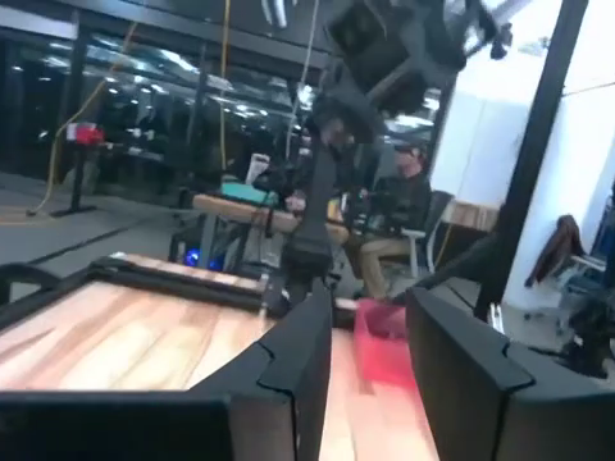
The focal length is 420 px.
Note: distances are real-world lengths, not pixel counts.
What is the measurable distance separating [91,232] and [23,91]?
2.043 m

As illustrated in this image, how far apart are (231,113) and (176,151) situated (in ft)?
2.643

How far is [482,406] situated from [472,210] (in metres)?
4.810

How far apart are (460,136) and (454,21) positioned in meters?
4.686

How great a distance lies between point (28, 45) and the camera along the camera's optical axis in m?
5.004

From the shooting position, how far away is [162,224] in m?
5.302

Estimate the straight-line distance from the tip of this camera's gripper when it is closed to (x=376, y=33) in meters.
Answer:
0.347

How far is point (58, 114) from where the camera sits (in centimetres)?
510.5

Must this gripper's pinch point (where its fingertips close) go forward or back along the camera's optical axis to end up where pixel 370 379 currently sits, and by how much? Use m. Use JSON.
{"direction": "forward", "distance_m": 0.525}

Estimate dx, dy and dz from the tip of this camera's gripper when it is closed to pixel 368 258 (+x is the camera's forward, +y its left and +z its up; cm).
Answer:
(373.4, -55.4, -23.7)

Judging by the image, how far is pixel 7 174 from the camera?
16.865 ft

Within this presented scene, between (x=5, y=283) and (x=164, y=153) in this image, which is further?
(x=164, y=153)

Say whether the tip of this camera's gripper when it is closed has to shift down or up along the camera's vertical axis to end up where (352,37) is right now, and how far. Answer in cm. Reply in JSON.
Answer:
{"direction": "up", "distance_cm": 20.0}

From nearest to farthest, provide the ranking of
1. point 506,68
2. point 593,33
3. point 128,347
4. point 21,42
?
point 128,347 < point 593,33 < point 506,68 < point 21,42

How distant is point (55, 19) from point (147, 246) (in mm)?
2960

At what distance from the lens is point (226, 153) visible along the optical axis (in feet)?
16.549

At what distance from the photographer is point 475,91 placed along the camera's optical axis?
4562 mm

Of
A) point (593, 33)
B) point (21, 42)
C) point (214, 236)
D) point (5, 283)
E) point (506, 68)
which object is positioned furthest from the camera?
point (21, 42)

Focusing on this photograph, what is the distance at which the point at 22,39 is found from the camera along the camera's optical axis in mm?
4995

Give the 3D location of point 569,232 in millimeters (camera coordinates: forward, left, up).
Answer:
(4345, -2881, -20)

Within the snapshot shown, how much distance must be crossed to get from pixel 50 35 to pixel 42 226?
2.309m

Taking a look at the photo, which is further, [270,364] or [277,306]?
[277,306]

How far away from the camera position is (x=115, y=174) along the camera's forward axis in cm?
528.1

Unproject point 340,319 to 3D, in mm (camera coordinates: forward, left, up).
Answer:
(823, -66, -177)

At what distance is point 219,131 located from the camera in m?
5.024

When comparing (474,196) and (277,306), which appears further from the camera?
(474,196)

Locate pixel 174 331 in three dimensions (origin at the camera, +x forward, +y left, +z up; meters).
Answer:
(0.668, 0.208, -0.159)
